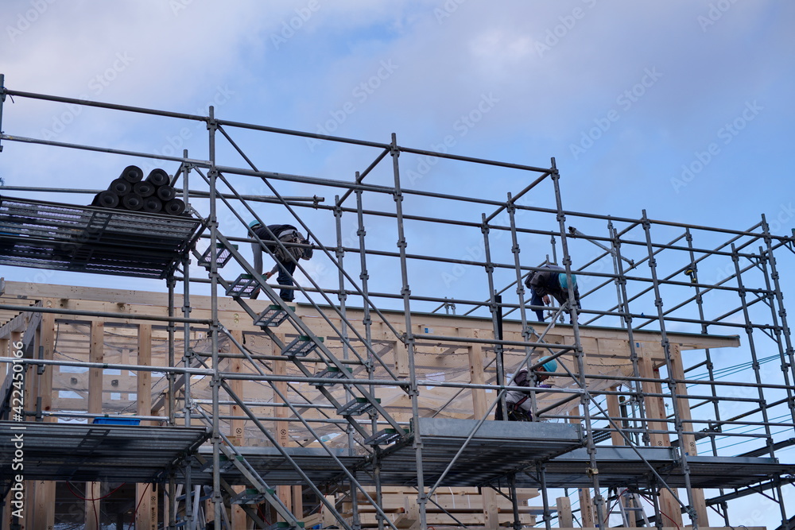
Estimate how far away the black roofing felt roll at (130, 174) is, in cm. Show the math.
Endpoints: (123, 169), (142, 179)
Physical span ≈ 25.6 cm
Span in the image = sqrt((142 - 123)^2 + (179 - 169)^2) = 21 px
Focal length ≈ 1020 px
Distance = focal length * physical span / span in the image = 1020 * 25.6 / 21 = 1243.4 cm
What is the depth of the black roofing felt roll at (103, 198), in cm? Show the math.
Endpoints: (93, 197), (119, 201)
Physical span ≈ 32.1 cm
Span in the image = sqrt((119 - 93)^2 + (201 - 197)^2) = 26 px
Distance = focal length * physical span / span in the image = 1020 * 32.1 / 26 = 1259.3 cm
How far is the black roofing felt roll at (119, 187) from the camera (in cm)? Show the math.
Endpoints: (111, 181), (129, 192)
Physical span ≈ 25.8 cm
Span in the image = sqrt((129 - 111)^2 + (192 - 181)^2) = 21 px
Distance = focal length * physical span / span in the image = 1020 * 25.8 / 21 = 1253.1 cm
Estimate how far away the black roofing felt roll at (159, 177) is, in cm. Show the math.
Endpoints: (145, 179), (170, 179)
Physical span ≈ 30.6 cm
Span in the image = 170 - 145 = 25 px
Distance = focal length * physical span / span in the image = 1020 * 30.6 / 25 = 1248.5 cm
